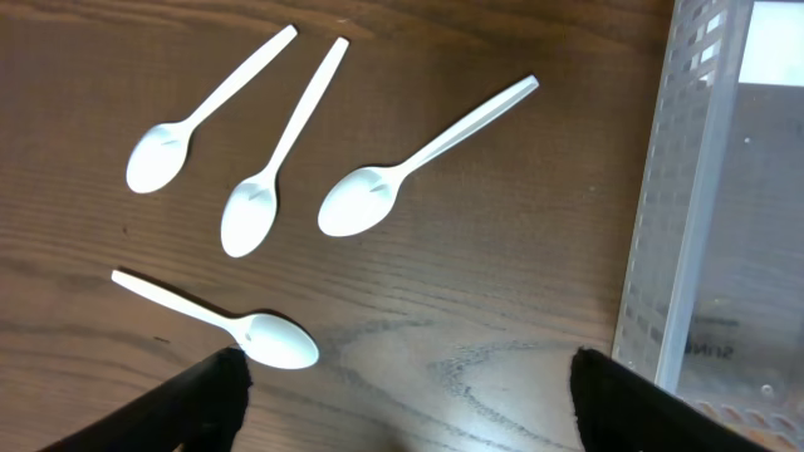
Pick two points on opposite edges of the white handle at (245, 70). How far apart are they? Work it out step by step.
Physical size ≈ 10.2 cm
Edge pixels: (188, 125), (293, 26)
Apparent size = sqrt((293 - 188)^2 + (125 - 26)^2) = 144 px
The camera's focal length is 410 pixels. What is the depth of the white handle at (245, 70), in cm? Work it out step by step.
Depth = focal length * physical size / apparent size = 410 * 10.2 / 144 = 29.0 cm
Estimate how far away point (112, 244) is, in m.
0.307
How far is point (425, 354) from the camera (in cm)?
27.8
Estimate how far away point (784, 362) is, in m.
0.244
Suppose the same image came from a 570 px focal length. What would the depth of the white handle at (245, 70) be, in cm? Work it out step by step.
Depth = focal length * physical size / apparent size = 570 * 10.2 / 144 = 40.4 cm
